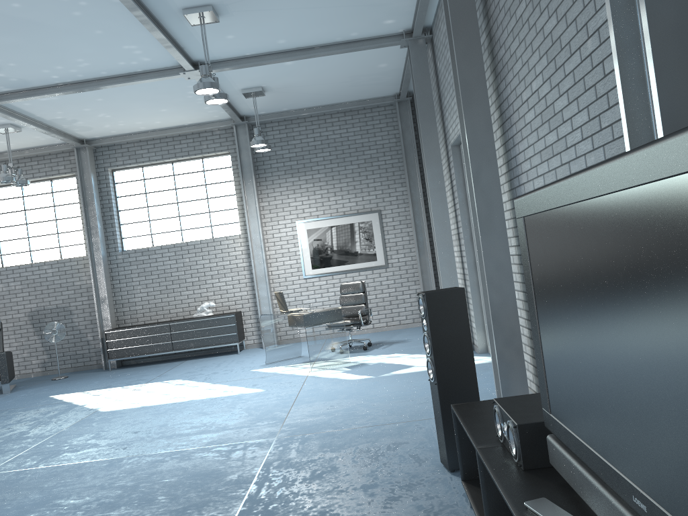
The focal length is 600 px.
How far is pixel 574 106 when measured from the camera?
307 centimetres

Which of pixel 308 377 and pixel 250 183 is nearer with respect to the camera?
pixel 308 377

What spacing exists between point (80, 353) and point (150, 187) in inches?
126

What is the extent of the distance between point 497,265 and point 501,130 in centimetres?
106

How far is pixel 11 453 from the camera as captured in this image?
527 cm

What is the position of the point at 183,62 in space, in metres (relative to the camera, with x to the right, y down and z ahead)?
(-1.90, -2.31, 7.03)

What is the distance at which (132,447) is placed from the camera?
492 centimetres

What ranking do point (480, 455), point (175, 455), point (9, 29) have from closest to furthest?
point (480, 455), point (175, 455), point (9, 29)

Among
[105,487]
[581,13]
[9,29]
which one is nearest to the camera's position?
[581,13]

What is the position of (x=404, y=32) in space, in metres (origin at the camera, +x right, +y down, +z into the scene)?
(0.74, -2.76, 7.29)

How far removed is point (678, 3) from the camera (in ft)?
5.44

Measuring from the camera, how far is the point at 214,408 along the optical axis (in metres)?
5.98

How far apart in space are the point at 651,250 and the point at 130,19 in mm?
6124

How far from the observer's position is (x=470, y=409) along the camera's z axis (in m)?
2.87

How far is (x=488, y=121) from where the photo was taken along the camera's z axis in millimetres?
4455

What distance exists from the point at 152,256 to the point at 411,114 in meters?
5.16

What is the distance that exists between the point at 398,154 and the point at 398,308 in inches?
106

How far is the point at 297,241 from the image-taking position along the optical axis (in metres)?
10.4

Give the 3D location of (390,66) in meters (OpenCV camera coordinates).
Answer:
(0.66, -2.77, 8.60)

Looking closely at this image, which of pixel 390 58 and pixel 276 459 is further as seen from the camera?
pixel 390 58

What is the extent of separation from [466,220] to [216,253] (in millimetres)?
5085

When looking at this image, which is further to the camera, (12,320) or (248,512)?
(12,320)

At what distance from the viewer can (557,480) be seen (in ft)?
6.28
